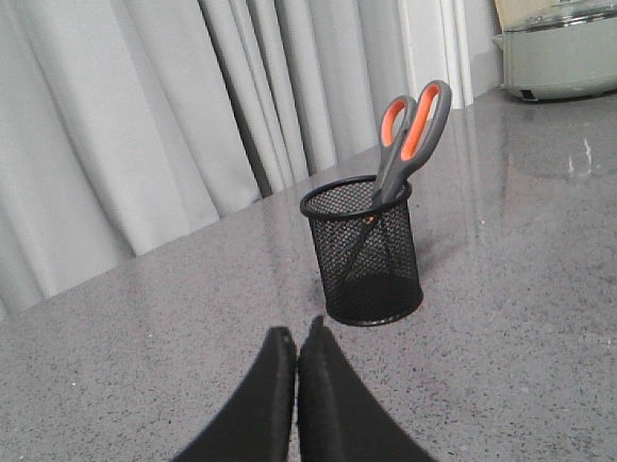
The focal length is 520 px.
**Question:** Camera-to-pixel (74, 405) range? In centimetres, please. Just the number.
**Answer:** 39.0

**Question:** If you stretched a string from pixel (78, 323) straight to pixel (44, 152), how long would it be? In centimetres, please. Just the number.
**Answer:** 18.7

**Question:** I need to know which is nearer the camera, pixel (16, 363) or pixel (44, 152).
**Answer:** pixel (16, 363)

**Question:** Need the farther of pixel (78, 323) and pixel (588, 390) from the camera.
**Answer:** pixel (78, 323)

